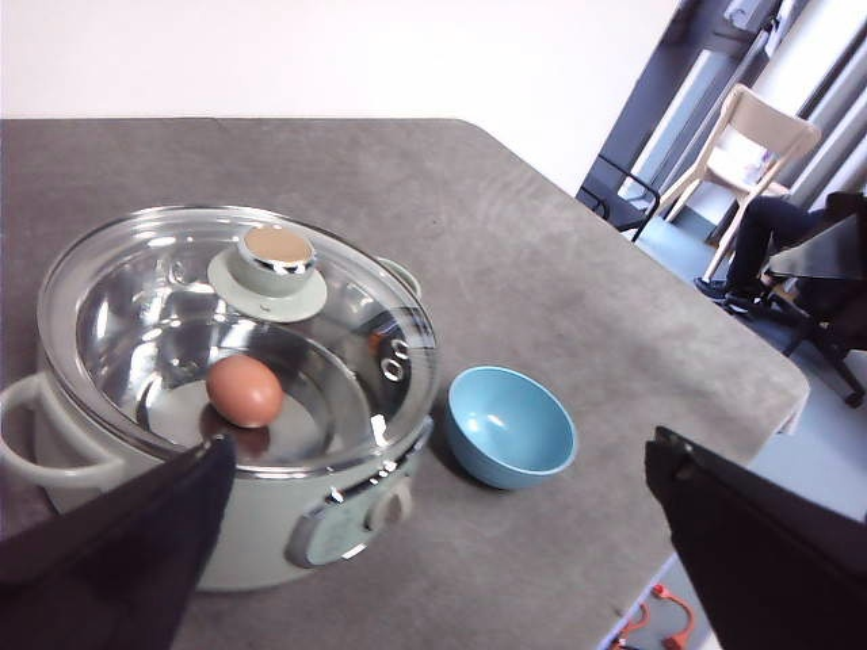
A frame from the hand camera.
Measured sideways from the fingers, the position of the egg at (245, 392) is 143mm left.
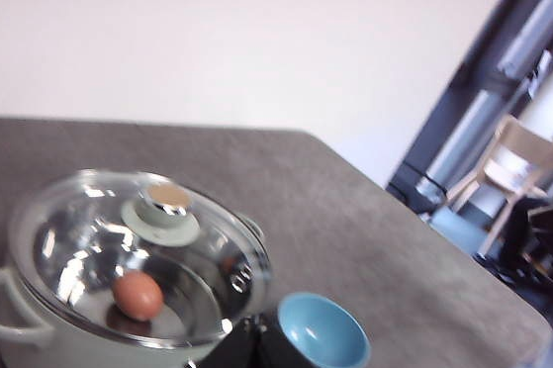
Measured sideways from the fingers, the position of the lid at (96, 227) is 162mm left.
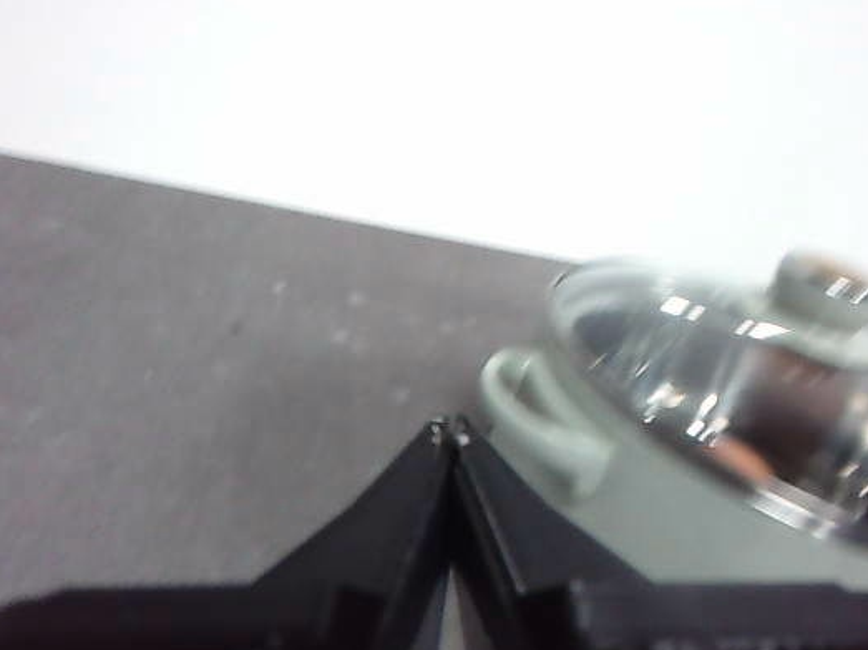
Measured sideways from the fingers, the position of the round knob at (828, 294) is 166mm right.
